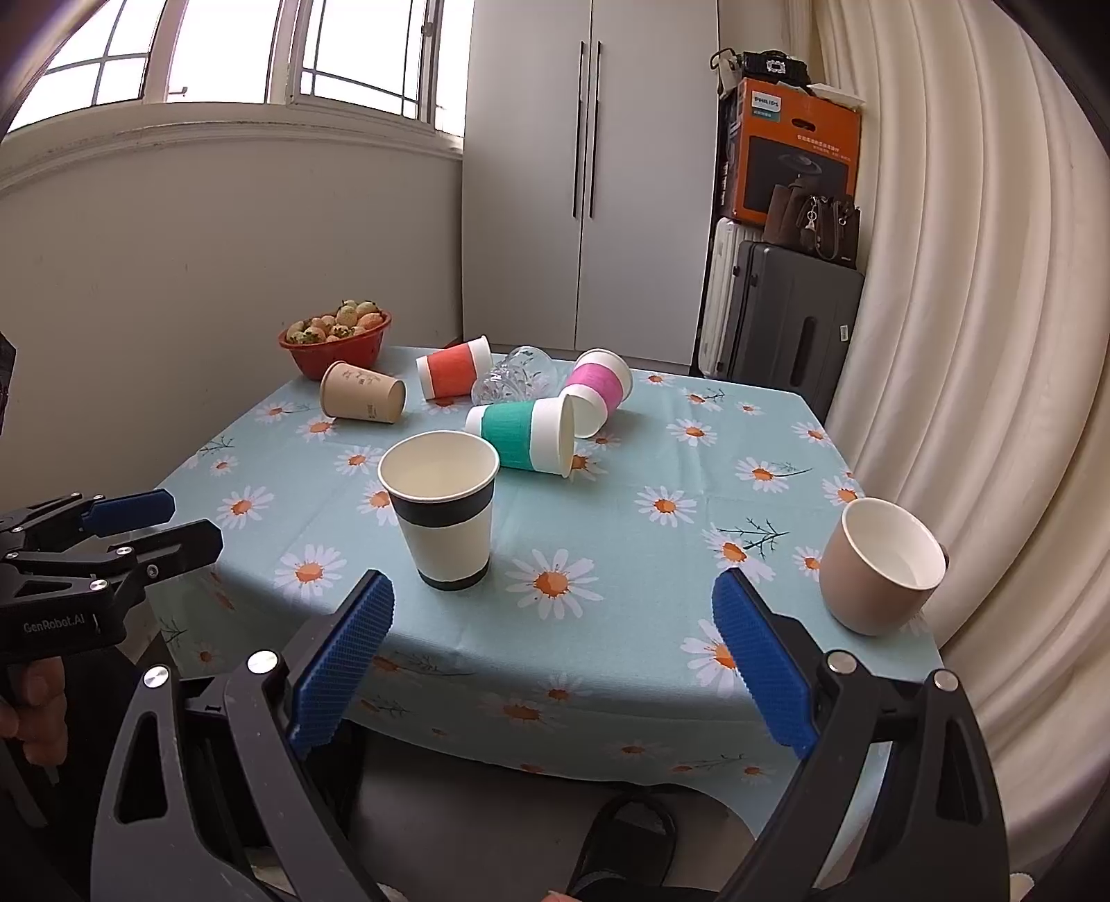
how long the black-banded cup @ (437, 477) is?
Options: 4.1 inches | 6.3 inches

4.1 inches

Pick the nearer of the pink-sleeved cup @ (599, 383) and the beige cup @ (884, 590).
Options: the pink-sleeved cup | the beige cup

the beige cup

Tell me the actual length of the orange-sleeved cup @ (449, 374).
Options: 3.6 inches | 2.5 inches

3.6 inches

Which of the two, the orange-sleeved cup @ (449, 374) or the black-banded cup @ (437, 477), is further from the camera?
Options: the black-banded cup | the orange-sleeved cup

the orange-sleeved cup

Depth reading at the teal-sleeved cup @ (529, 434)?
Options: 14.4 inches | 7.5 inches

14.4 inches

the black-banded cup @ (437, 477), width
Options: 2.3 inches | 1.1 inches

2.3 inches

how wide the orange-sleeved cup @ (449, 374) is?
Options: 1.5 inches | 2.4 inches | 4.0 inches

2.4 inches

